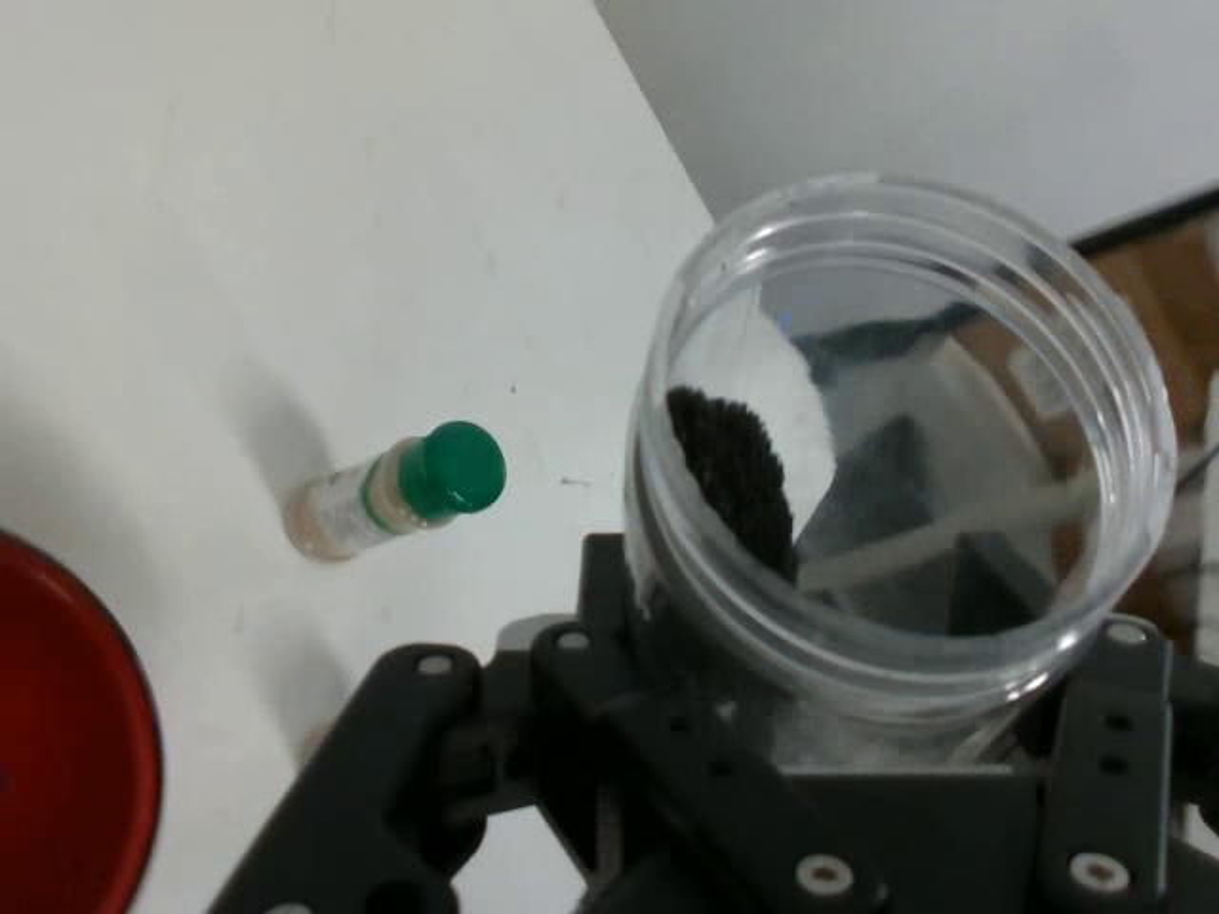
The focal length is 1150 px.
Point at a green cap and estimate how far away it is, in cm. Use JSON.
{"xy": [450, 475], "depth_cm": 43.0}
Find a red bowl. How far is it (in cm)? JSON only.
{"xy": [79, 718], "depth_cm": 37.0}
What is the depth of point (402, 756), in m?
0.120
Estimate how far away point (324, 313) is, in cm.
53.7
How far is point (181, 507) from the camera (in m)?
0.460
